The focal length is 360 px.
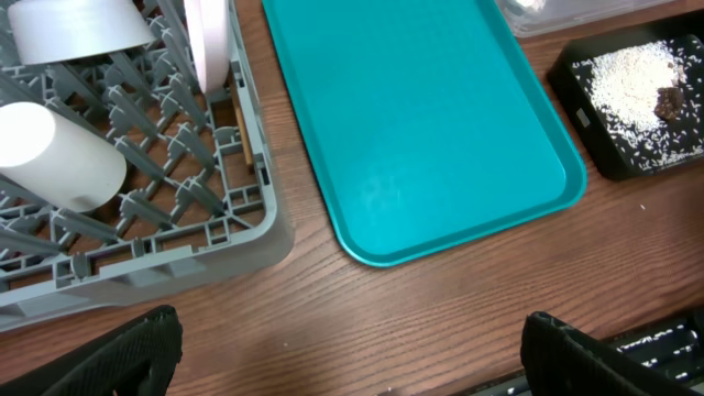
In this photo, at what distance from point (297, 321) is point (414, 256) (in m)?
0.132

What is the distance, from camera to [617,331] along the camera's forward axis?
0.372 m

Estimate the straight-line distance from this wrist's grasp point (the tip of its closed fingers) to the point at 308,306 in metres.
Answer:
0.274

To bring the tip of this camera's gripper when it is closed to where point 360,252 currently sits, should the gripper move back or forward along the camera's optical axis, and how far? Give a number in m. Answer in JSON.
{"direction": "forward", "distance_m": 0.270}

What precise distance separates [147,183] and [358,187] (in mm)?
225

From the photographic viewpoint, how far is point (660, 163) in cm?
43.8

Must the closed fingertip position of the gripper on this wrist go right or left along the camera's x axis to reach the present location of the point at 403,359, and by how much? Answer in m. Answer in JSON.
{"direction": "right", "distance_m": 0.050}

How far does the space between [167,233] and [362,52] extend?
311 mm

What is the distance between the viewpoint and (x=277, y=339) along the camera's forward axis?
1.129 feet

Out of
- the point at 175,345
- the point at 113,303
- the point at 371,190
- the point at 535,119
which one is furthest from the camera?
the point at 535,119

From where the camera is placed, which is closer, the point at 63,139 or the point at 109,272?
the point at 109,272

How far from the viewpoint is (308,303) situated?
14.05 inches

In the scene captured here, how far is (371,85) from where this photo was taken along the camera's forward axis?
43.8cm

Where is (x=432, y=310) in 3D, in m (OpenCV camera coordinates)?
(0.081, 0.114, 0.364)

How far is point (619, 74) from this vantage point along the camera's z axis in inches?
18.60

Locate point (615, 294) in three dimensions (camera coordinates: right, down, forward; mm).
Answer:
(285, 103, 384)

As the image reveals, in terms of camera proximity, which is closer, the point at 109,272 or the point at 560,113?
the point at 109,272

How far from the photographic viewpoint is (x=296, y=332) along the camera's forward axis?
1.141 feet

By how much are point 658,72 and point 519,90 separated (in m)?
0.204

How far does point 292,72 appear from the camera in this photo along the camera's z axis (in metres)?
0.430

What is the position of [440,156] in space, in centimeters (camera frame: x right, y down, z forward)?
(10.2, -4.9, 41.6)

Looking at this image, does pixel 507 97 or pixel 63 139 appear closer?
pixel 63 139

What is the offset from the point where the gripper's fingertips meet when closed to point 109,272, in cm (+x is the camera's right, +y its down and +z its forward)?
(-17.4, 1.9, 16.0)

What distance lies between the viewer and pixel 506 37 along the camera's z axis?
465mm

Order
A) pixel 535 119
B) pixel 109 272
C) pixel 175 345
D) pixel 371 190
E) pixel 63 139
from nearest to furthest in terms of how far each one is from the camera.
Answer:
pixel 175 345, pixel 109 272, pixel 63 139, pixel 371 190, pixel 535 119

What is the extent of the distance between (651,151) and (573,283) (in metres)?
0.211

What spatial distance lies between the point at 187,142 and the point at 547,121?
40.5 centimetres
